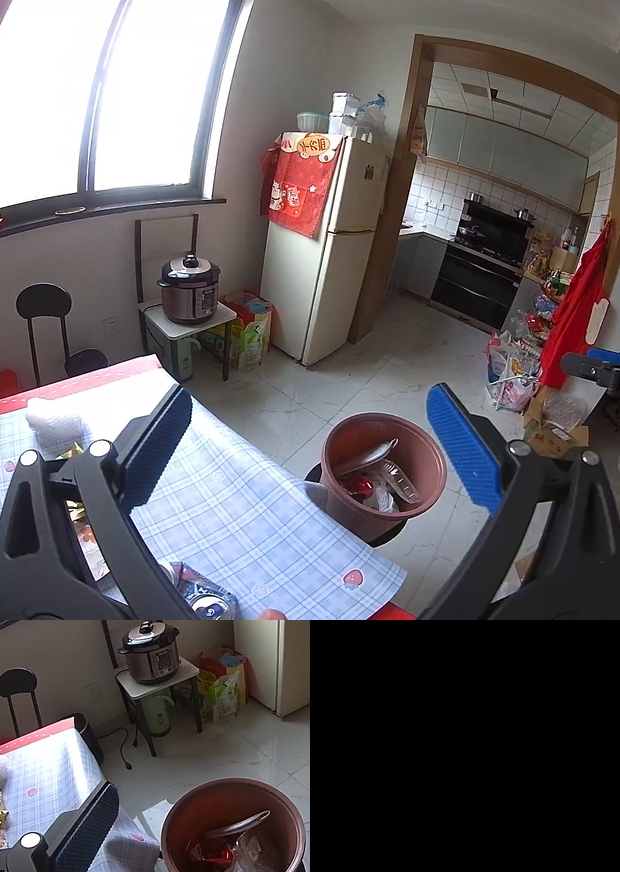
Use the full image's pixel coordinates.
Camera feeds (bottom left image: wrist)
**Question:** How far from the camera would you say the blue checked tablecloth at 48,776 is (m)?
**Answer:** 0.643 m.

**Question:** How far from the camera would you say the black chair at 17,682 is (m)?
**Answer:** 1.134 m.

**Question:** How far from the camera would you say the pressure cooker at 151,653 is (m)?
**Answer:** 1.255 m.

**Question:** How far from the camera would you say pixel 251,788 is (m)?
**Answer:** 0.535 m.

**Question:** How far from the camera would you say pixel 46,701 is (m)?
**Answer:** 1.589 m.

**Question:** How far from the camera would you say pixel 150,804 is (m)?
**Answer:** 1.414 m.

